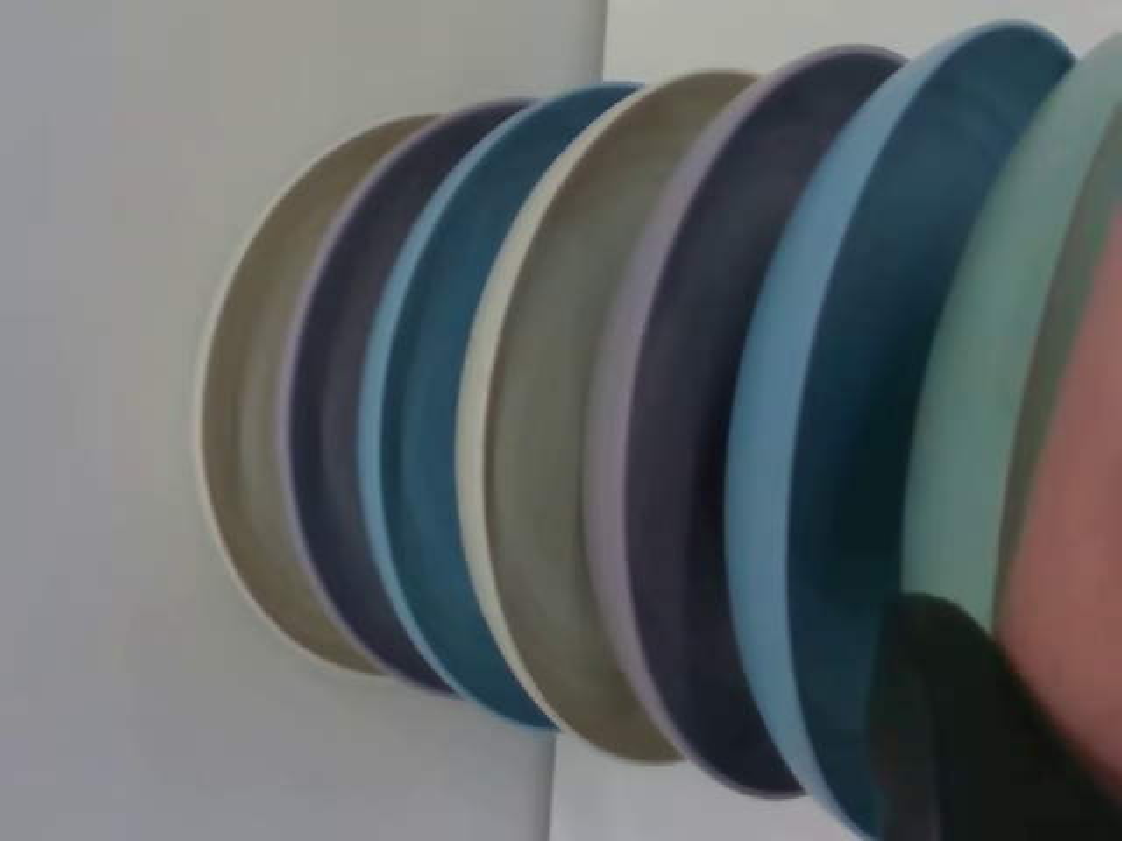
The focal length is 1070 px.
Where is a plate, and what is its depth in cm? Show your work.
Location: (660, 403)
Edges: (673, 741), (767, 78)
Size in the image = √((767 - 673)² + (741 - 78)²) = 670 px
Physical size ≈ 15.0 cm
Depth = focal length · physical size / size in the image = 1070 · 15.0 / 670 = 24.0 cm
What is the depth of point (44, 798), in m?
0.30
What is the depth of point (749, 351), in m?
0.21
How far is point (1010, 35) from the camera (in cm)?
23.5
